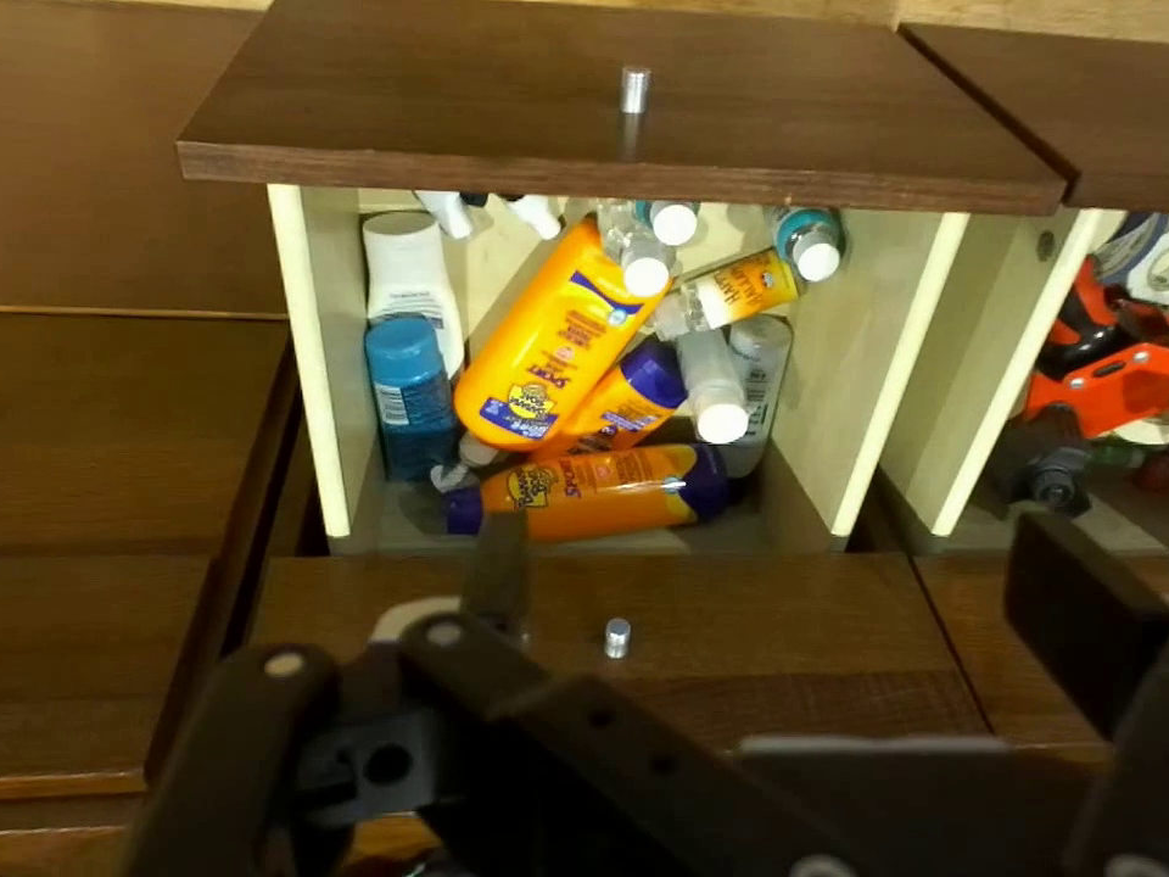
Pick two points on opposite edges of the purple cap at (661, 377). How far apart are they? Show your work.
Physical size ~ 4.9 cm
Edge pixels: (634, 347), (682, 402)
Size in pixels = sqrt((682 - 634)**2 + (402 - 347)**2) = 73 px
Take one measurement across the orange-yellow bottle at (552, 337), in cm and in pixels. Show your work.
Physical size ~ 7.2 cm
Edge pixels: (512, 308), (603, 374)
Size in pixels = sqrt((603 - 512)**2 + (374 - 308)**2) = 112 px
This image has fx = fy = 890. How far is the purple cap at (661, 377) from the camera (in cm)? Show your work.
Depth = focal length * physical size / size in pixels = 890 * 4.9 / 73 = 59.7 cm
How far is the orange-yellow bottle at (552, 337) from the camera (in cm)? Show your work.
Depth = focal length * physical size / size in pixels = 890 * 7.2 / 112 = 57.2 cm
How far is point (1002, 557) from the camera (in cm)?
50.8
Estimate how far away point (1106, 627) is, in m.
0.129
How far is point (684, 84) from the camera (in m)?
0.417
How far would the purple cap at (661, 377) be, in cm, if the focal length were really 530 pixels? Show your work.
Depth = focal length * physical size / size in pixels = 530 * 4.9 / 73 = 35.6 cm
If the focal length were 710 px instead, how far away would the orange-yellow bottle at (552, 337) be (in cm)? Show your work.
Depth = focal length * physical size / size in pixels = 710 * 7.2 / 112 = 45.6 cm
